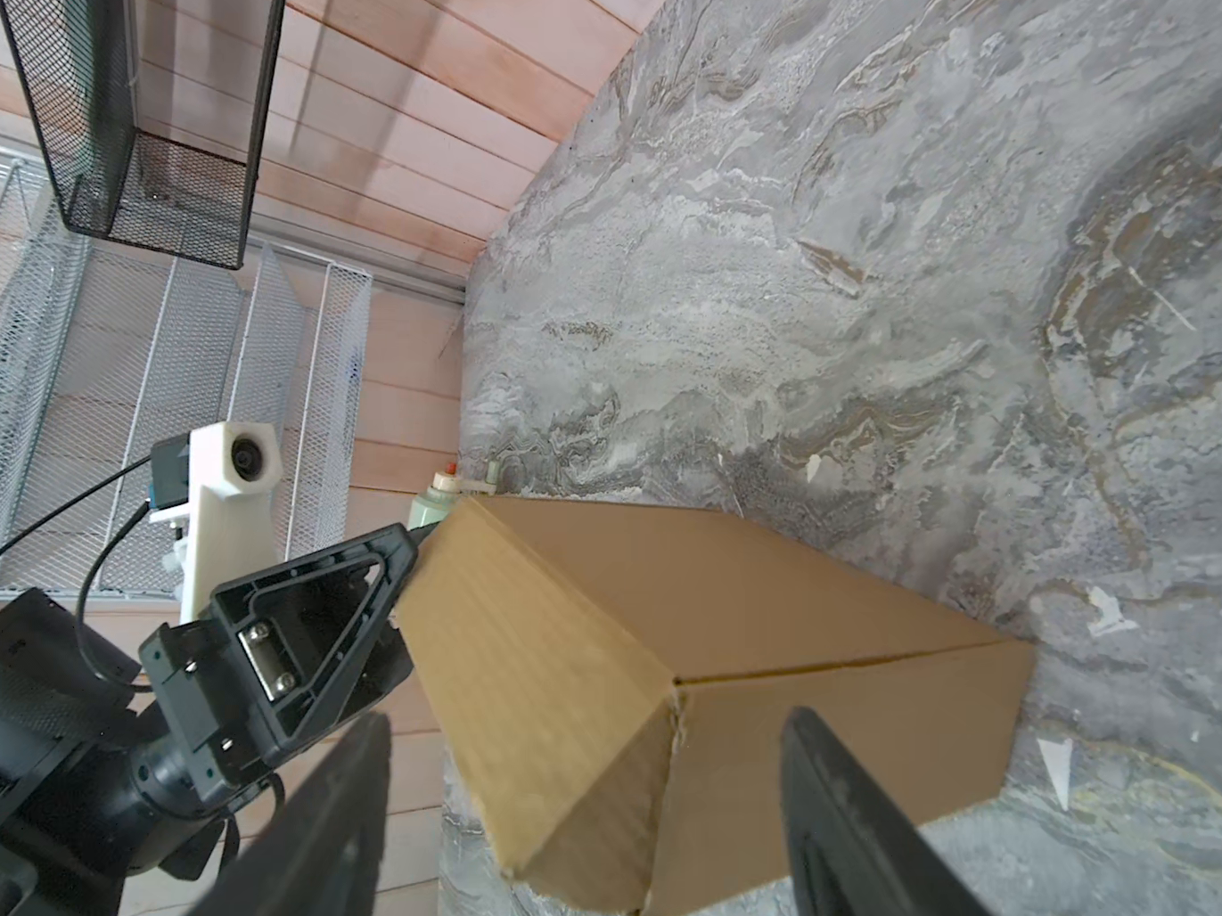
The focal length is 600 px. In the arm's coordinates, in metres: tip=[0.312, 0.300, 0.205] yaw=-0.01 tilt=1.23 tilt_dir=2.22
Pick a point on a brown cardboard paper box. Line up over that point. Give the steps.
Brown cardboard paper box: pixel (620, 641)
Where the gripper would land: (1105, 692)
Error right in the image ≈ -0.037 m
Error up in the image ≈ 0.015 m
Image right, in the arm's axes = (cos(yaw), sin(yaw)) = (cos(-0.01), sin(-0.01)) = (1.000, -0.010)
Image up, in the arm's axes = (-sin(yaw), cos(yaw)) = (0.010, 1.000)
Move = error right * image right + error up * image up = -0.037 * (1.000, -0.010) + 0.015 * (0.010, 1.000) = (-0.037, 0.015) m
Target = tip + move = (0.312, 0.300) + (-0.037, 0.015) = (0.275, 0.315) m
Distance to move = sqrt((-0.037)^2 + 0.015^2) = 0.040 m
Lined up already (within 0.02 m)? 0.040 >= 0.02, so no
